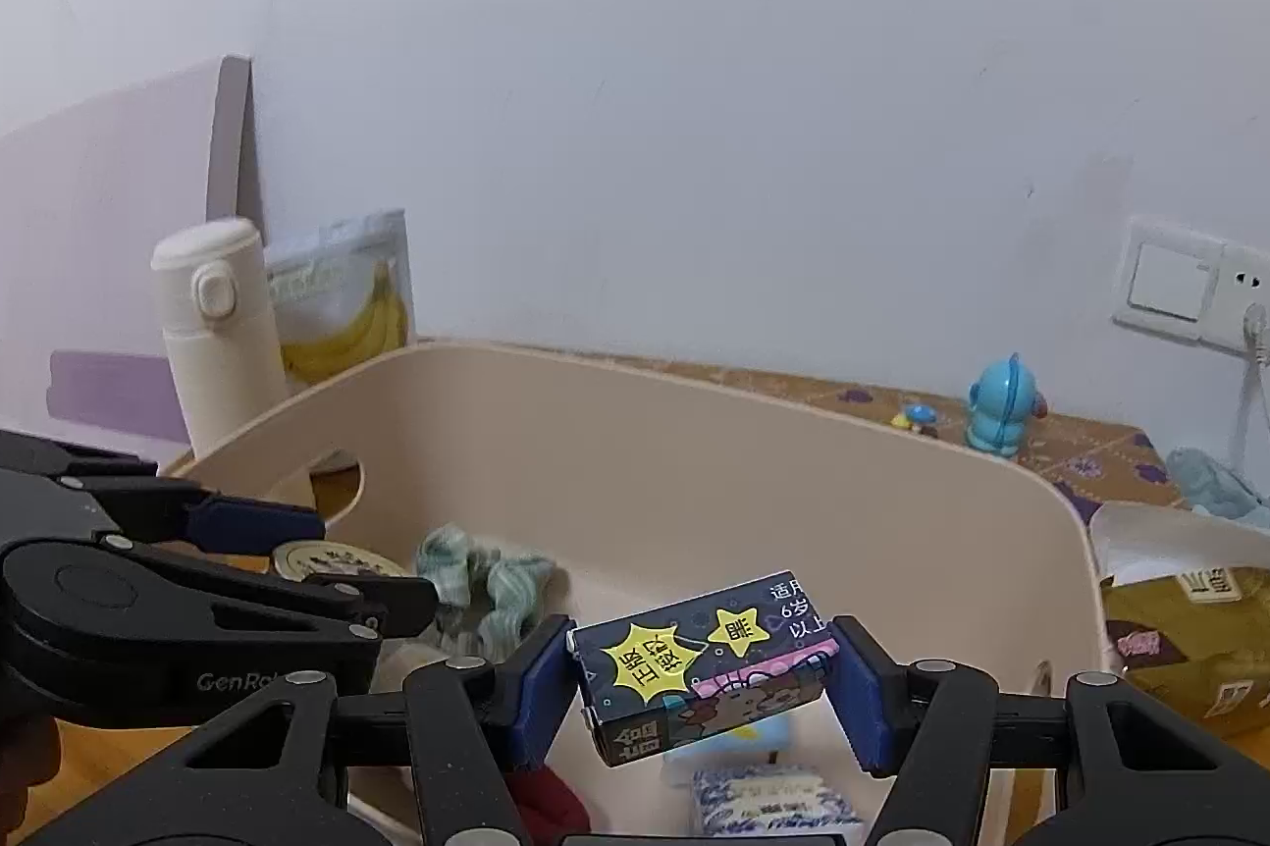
Seen from the camera, the gold bag lies at a depth of 0.238m.
Seen from the camera, the basket lies at a depth of 0.292m.
Seen from the camera, the small dark box lies at a depth of 0.122m.
The real-world length of the small dark box comes to approximately 0.045m.
The real width of the small dark box is roughly 0.025m.
